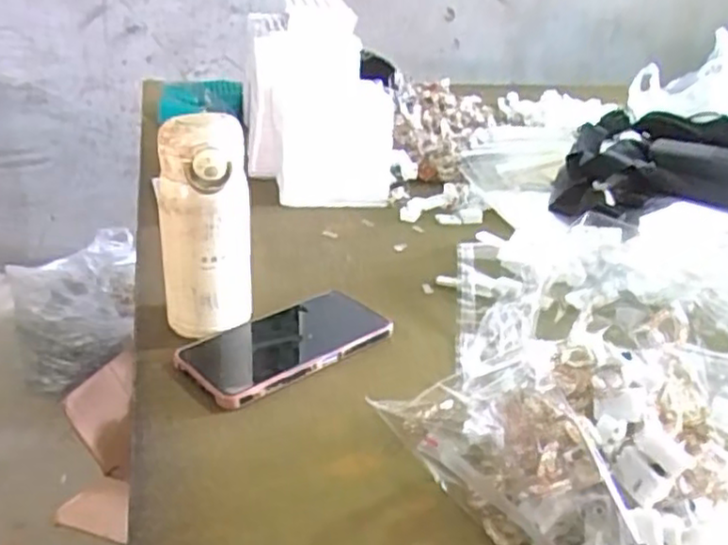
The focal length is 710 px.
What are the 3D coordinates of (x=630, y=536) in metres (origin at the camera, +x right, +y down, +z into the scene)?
(0.129, 0.128, 0.343)

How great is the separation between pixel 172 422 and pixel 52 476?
3.412 feet

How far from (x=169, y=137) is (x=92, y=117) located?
1.603m

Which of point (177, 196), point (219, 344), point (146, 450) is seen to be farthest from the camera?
point (219, 344)

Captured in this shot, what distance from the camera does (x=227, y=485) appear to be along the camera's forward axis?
0.430 meters

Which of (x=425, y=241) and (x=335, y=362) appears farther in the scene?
(x=425, y=241)

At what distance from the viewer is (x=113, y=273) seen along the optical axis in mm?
1604

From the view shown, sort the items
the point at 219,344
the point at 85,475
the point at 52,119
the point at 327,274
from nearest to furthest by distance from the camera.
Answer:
the point at 219,344
the point at 327,274
the point at 85,475
the point at 52,119

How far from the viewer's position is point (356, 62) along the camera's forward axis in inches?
35.52

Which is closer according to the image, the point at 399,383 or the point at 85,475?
the point at 399,383

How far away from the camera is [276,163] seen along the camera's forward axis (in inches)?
34.79

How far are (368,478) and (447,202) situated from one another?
468 millimetres

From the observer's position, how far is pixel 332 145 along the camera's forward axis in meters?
0.854

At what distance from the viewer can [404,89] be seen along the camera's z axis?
39.80 inches

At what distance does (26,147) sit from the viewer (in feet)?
6.368

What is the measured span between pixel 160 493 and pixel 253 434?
2.91 inches

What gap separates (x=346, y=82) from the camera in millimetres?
875

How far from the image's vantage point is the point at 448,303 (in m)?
0.654

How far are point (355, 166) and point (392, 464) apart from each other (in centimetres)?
48.1

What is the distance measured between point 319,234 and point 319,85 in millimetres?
207

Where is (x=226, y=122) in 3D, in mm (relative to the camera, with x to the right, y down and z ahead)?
(-98, -106, 502)

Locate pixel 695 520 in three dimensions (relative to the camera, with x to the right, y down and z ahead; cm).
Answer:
(17.4, 13.0, 37.2)

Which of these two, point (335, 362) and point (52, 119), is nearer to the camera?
point (335, 362)
